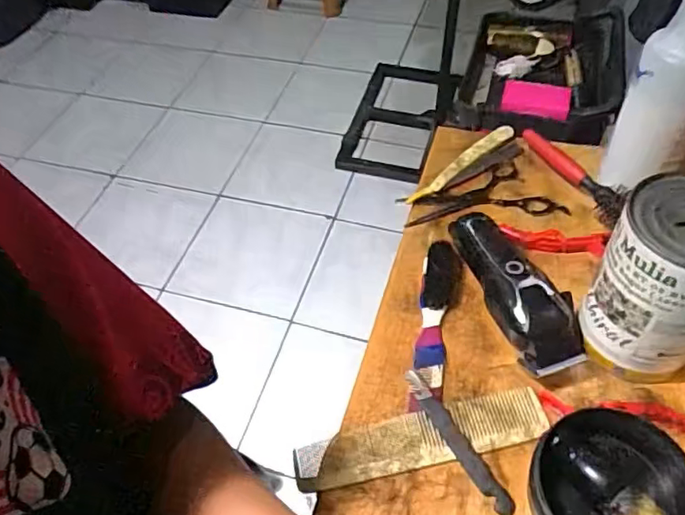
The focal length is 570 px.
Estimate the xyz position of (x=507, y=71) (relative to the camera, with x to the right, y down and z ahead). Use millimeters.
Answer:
(355, -399, 1227)

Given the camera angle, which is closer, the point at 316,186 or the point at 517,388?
the point at 517,388

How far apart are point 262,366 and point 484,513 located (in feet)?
4.356

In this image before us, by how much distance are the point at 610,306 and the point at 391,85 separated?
184.6 centimetres

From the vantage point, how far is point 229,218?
1.839m

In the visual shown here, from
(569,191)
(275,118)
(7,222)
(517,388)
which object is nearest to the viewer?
(7,222)

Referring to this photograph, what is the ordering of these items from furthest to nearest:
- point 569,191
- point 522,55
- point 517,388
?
1. point 522,55
2. point 569,191
3. point 517,388

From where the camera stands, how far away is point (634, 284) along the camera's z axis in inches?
14.73

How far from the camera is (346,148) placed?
2083 mm

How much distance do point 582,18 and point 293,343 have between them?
1.078 metres

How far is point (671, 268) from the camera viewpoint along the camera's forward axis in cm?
34.7

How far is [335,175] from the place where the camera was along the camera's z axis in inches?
84.47

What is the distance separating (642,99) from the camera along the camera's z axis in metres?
0.498

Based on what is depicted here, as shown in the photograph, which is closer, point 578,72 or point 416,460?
point 416,460

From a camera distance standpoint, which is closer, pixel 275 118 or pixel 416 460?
pixel 416 460

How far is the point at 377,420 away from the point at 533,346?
0.434 ft

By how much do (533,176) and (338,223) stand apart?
1.191m

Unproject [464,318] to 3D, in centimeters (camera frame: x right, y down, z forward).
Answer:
(10.3, 5.2, 48.4)

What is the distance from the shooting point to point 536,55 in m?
1.212

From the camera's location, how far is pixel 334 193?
219.3cm

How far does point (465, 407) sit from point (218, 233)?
58.13 inches

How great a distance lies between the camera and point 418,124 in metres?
2.050

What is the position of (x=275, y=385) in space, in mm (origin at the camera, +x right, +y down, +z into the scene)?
(-195, 370, 1649)
